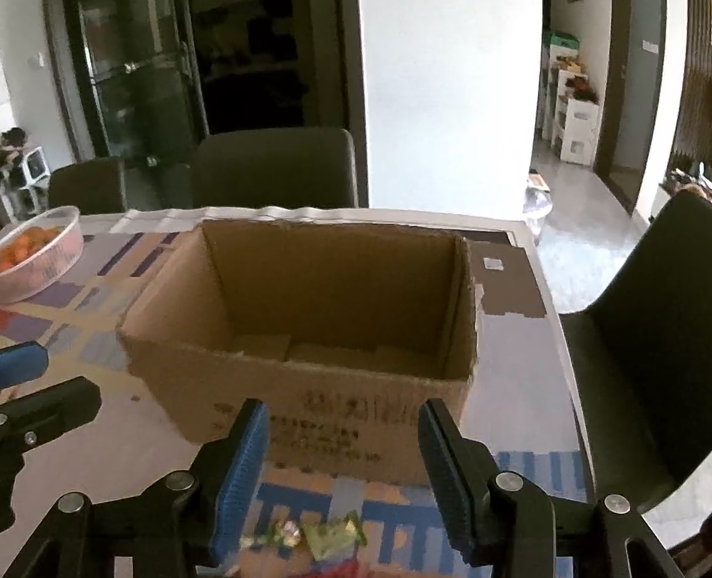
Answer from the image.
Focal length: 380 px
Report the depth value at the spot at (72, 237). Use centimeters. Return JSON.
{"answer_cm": 57.5}
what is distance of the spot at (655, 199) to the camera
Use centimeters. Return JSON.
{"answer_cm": 177.2}
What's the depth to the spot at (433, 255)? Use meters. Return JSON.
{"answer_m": 0.304}
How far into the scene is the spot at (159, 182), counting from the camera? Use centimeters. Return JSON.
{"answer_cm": 174.4}
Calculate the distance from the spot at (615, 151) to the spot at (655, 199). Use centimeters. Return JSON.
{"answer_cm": 121.6}
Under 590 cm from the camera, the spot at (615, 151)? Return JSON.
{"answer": true}
